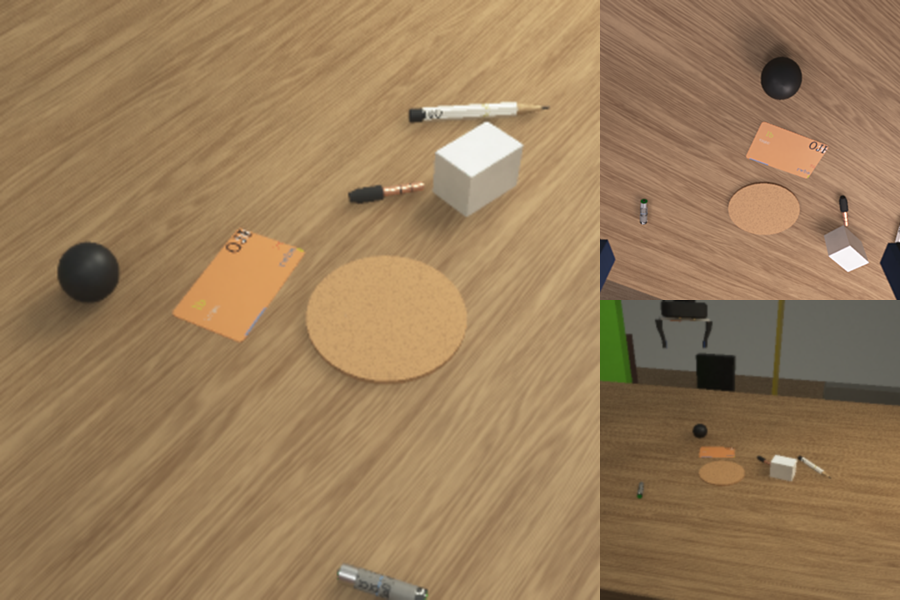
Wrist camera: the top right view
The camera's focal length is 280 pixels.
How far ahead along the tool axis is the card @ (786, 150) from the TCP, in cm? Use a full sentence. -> The forward offset of the card @ (786, 150) from the gripper's fingertips along the gripper's axis is 23.5 cm.
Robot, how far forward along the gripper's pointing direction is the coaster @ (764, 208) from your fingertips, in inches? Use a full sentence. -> The along-axis distance from the fingertips to the coaster @ (764, 208) works out to 9.3 in.
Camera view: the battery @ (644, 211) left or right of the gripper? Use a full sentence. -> With respect to the fingers, the battery @ (644, 211) is located on the left.
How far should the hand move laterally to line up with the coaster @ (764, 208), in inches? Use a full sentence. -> In the left-right direction, the coaster @ (764, 208) is displaced from the claw by 0.9 in to the right.
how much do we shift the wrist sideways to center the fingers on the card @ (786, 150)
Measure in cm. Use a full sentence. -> The horizontal offset in the image from the tool tip to the card @ (786, 150) is 4.6 cm to the right.
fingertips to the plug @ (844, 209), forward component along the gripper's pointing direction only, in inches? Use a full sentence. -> The approach-axis offset between the TCP and the plug @ (844, 209) is 8.8 in.
